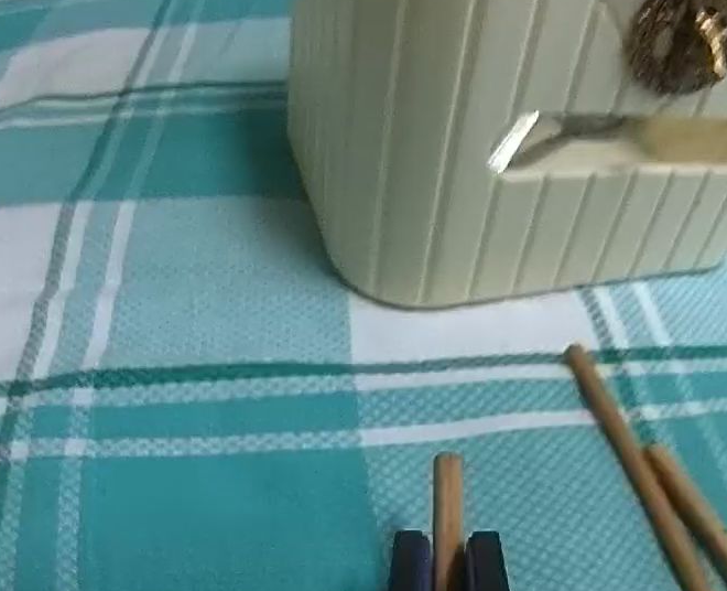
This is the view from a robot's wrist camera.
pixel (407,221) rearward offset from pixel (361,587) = 0.04 meters.
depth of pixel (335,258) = 0.21 meters.
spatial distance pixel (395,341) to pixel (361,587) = 0.07 meters.
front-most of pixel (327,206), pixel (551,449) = Pixel (551,449).
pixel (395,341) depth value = 0.19 meters.
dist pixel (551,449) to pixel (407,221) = 0.07 meters.
